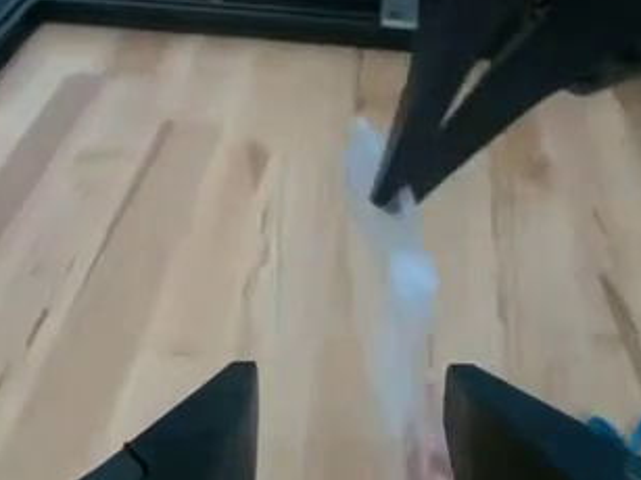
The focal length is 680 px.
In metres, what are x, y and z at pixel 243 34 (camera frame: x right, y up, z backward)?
(-0.063, 0.166, -0.557)

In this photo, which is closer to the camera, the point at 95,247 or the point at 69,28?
the point at 95,247

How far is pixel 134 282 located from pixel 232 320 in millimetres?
60

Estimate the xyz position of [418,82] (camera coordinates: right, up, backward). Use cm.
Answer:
(2.4, 3.9, -17.3)

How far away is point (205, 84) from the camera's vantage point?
505mm

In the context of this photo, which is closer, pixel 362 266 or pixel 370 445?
pixel 370 445

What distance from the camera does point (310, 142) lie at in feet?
1.498

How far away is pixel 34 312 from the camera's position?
1.114ft

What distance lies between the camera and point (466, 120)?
0.576 ft

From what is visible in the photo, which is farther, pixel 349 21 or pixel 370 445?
pixel 349 21

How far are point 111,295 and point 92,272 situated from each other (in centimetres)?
2.2

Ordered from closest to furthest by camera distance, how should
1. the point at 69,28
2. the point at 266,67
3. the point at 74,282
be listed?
1. the point at 74,282
2. the point at 266,67
3. the point at 69,28

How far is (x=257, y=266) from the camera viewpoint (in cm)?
37.0

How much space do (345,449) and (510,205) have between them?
0.198m

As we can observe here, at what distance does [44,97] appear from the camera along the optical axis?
487 millimetres

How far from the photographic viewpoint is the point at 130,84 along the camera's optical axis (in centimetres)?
50.2

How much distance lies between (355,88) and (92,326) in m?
0.271

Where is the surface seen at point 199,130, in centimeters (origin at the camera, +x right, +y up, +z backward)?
(-8.3, 7.4, -46.2)

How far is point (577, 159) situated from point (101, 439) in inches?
13.45

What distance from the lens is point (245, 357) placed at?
324 mm

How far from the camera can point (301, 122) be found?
1.551 feet

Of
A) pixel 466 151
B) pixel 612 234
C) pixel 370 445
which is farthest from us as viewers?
pixel 612 234

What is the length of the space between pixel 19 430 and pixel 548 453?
27.4 cm
